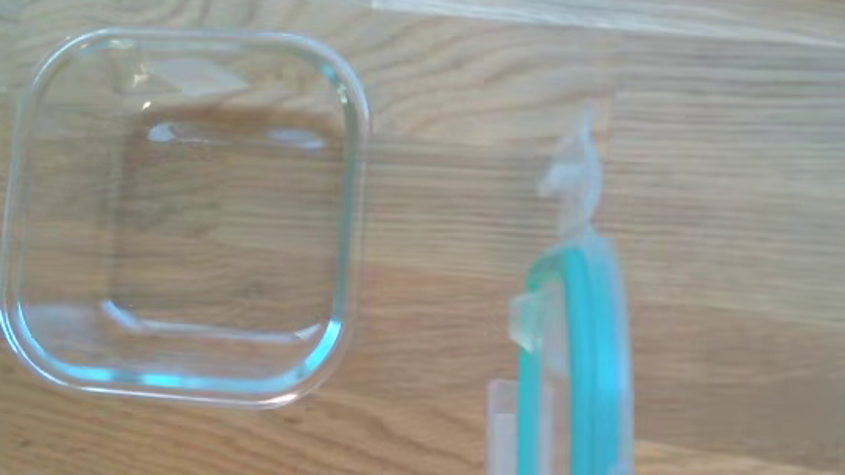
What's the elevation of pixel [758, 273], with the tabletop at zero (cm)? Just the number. 0.0
